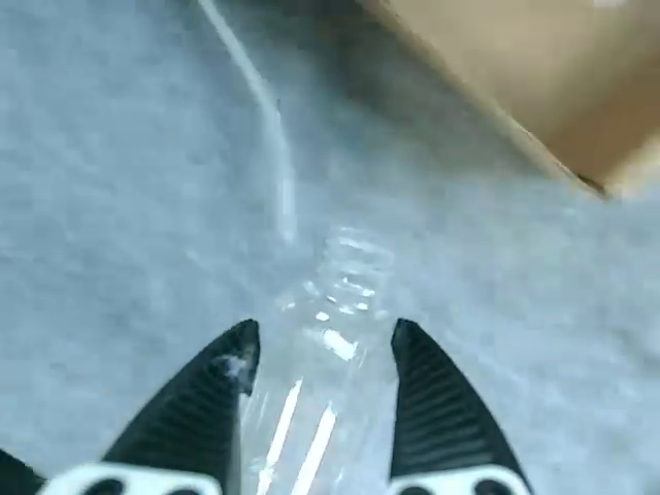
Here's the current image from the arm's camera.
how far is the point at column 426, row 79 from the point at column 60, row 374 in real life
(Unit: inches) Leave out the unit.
7.3
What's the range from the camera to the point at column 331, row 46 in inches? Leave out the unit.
6.2
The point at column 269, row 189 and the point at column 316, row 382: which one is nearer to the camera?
point at column 269, row 189
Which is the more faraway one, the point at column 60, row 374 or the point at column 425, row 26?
point at column 60, row 374
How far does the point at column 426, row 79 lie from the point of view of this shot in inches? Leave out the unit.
6.3
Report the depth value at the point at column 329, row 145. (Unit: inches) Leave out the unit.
6.5
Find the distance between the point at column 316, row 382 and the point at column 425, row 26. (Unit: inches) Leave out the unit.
5.6
